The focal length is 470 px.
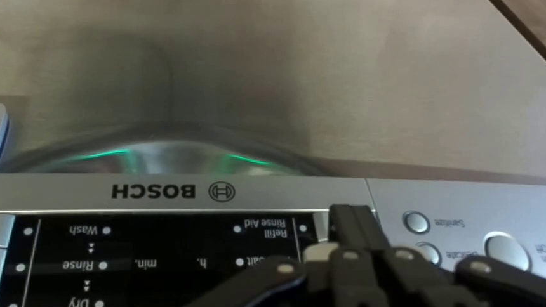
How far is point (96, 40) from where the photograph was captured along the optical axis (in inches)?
11.58

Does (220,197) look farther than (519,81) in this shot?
No

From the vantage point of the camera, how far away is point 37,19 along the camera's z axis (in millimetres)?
300

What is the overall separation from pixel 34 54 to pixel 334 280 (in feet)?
0.788

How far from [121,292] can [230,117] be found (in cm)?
12.2

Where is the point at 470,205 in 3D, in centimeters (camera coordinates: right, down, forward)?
(9.7, 2.6, 23.0)

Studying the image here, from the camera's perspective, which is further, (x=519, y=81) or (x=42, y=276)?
(x=519, y=81)

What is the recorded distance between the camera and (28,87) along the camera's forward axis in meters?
0.252

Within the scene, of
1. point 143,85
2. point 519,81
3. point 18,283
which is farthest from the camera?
point 519,81

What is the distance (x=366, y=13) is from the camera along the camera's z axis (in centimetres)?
38.4

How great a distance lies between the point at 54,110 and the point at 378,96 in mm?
191

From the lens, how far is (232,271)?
0.597ft

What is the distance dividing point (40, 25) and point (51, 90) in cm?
6.8

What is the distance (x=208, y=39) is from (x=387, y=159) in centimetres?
14.6

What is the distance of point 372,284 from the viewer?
4.24 inches

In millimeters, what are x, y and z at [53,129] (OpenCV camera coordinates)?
(-110, -12, 233)

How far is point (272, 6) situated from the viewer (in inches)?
14.43

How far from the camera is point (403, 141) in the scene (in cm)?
27.3

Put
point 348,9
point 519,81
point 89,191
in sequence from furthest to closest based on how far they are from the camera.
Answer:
point 348,9
point 519,81
point 89,191

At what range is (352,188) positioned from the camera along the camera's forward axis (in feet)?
0.725

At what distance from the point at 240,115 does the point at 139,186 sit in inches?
3.35

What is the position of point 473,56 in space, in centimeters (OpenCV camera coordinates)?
(15.2, -7.3, 36.0)
